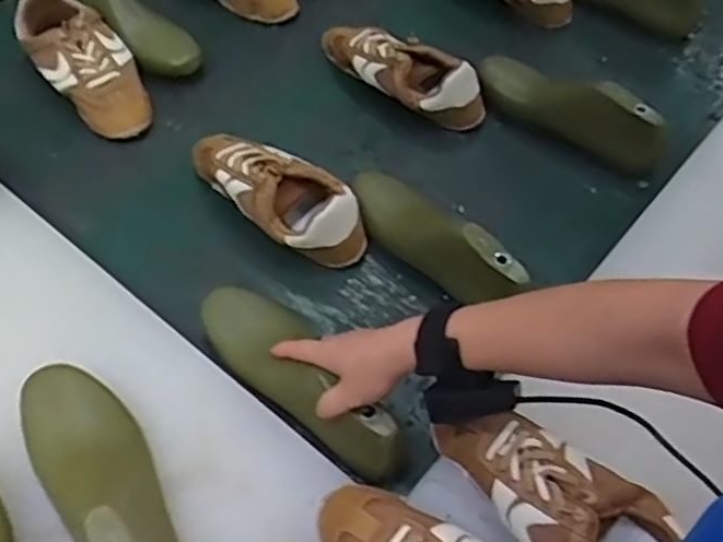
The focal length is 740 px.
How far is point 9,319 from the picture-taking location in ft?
2.225

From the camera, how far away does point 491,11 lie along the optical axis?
3.622 ft

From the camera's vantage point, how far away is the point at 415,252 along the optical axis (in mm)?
745

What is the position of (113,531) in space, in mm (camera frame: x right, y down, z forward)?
(-165, 174, 502)

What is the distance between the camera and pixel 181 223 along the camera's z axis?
0.799 meters

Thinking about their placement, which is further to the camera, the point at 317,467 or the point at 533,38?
the point at 533,38

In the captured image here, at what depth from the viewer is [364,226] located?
0.797 metres

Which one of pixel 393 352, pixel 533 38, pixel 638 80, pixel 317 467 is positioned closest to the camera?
pixel 393 352

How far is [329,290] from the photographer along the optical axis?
30.42 inches

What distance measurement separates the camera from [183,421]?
24.92 inches

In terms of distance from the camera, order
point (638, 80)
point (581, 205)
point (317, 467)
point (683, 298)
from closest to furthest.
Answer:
point (683, 298), point (317, 467), point (581, 205), point (638, 80)

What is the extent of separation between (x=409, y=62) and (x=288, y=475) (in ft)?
1.663

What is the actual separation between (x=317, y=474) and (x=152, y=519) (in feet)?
0.437

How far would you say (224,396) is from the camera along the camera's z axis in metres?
0.649

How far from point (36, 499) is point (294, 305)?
11.28 inches

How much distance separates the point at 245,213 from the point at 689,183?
0.563 metres

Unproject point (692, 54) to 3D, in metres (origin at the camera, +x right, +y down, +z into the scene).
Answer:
(0.461, -0.302, 1.017)

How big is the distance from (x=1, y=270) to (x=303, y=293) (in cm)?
28.3

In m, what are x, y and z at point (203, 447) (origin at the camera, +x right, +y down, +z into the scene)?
(-0.130, 0.147, 0.622)

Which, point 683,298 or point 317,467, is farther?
point 317,467

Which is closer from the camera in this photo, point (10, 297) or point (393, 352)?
point (393, 352)

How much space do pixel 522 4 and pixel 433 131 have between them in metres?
0.298

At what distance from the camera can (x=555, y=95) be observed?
0.872 m
